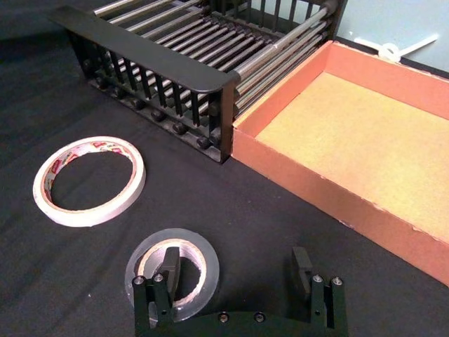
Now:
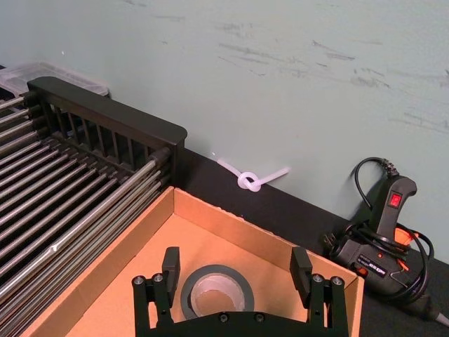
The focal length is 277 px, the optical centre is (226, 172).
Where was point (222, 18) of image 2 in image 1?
out of view
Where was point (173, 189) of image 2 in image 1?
[331, 43]
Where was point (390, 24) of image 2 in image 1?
out of view
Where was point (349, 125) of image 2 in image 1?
out of view
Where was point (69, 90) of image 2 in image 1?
out of view
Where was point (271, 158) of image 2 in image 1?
[419, 25]
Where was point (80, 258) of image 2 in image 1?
[278, 71]
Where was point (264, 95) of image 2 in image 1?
out of view
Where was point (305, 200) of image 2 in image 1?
[448, 70]
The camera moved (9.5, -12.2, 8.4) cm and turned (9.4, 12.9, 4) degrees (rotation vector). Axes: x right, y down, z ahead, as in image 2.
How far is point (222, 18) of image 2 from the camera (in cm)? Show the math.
Match in image 1: out of view, so can't triangulate
Depth: about 28.4 cm
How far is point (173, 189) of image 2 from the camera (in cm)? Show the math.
Match in image 1: (331, 43)
Lens distortion: small
Corrected for the turn = (331, 43) rotated by (-9.4, -12.9, -4) degrees = (254, 96)
Shift in y = 96 - 189 = -93 px
Pixels from centre = 96 - 172 = -76 px
Depth = (focal length * move down - pixels from centre * move ahead) / shift = (277 * (-12.2) - (-76) * 8.4) / (-93) = (-3379.4 - (-638.4)) / (-93) = -2741 / (-93) = 29.5 cm
